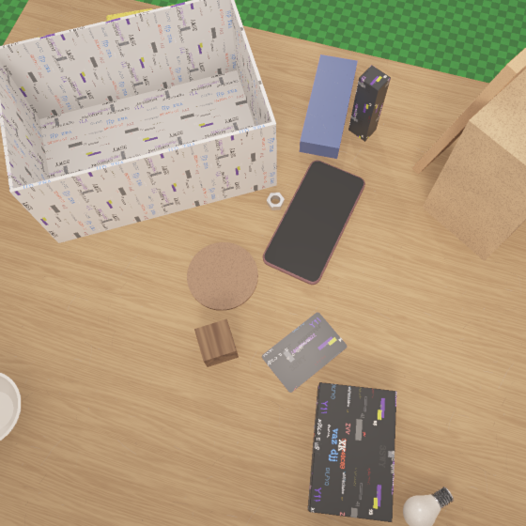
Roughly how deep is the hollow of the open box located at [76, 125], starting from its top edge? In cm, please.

13.4 cm

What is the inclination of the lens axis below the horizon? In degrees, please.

70 deg

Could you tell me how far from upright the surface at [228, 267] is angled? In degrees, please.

90 deg

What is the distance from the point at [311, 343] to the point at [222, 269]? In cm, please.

13.9 cm

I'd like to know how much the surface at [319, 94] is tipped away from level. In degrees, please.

0 deg

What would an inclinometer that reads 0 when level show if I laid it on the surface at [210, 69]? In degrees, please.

90 deg

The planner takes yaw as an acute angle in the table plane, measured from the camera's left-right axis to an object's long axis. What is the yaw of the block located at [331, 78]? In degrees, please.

77 deg

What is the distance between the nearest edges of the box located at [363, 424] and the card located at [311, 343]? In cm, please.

1.3 cm

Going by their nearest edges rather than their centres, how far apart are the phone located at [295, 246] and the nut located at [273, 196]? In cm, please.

0.8 cm

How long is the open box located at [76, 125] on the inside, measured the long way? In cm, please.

27.6 cm

